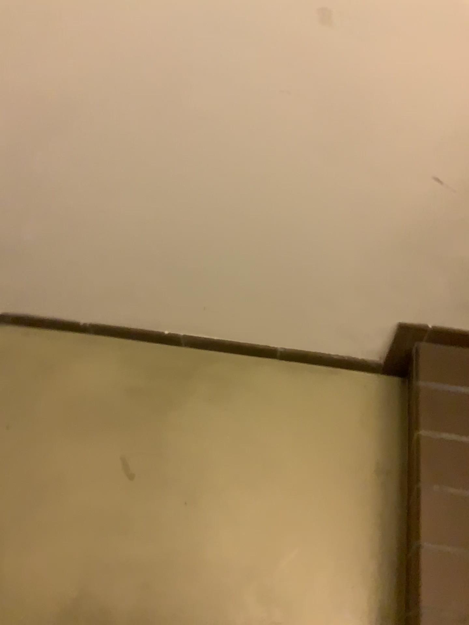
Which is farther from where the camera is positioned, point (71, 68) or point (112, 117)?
point (112, 117)

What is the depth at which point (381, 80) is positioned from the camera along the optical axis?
2.19ft

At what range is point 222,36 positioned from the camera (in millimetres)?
654

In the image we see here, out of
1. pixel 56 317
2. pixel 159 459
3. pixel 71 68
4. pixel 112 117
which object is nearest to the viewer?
pixel 71 68

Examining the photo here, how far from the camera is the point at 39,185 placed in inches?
37.6

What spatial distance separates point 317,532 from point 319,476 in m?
0.12

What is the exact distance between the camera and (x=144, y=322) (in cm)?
133

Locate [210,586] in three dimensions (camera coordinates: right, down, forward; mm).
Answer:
(-49, 582, 1091)

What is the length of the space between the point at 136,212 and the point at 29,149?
0.21 metres

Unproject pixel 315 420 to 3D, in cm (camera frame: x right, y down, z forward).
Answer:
(20, 28, 127)

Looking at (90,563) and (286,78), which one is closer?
(286,78)

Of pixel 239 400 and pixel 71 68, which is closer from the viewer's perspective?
pixel 71 68

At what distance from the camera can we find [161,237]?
1.02 m

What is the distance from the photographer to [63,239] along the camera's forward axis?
1.08m

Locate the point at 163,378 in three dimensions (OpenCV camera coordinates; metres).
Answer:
(-0.18, 0.19, 1.35)

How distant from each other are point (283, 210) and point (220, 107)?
0.23m

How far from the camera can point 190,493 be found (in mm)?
1191

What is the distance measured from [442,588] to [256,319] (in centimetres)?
64

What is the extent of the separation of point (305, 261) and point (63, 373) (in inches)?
28.9

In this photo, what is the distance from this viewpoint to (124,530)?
116 cm

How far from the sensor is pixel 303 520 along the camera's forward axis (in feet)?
3.77

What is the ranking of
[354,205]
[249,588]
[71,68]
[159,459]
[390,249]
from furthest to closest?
[159,459]
[249,588]
[390,249]
[354,205]
[71,68]

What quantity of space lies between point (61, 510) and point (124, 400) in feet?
0.94
